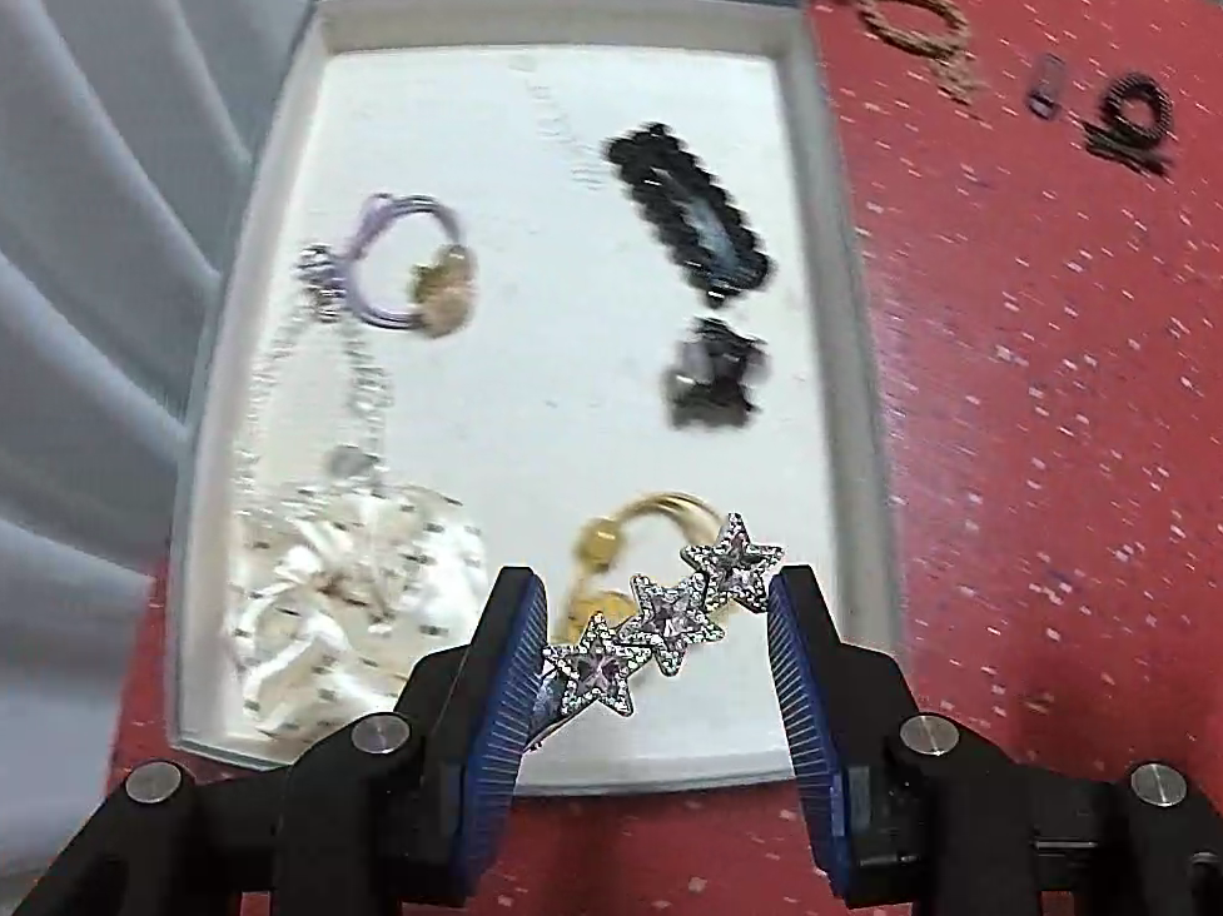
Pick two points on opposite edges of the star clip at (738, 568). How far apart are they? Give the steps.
Actual size ~ 1.4 cm
Endpoints: (702, 597), (767, 546)
Size in pixels = sqrt((767 - 702)**2 + (597 - 546)**2) = 83 px
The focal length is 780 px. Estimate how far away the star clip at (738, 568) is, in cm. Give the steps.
Depth = focal length * actual size / size in pixels = 780 * 1.4 / 83 = 13.2 cm
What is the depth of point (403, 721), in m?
0.08
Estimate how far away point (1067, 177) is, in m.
0.32
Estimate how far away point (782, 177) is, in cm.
29.7
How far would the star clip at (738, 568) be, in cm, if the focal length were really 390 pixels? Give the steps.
Depth = focal length * actual size / size in pixels = 390 * 1.4 / 83 = 6.6 cm
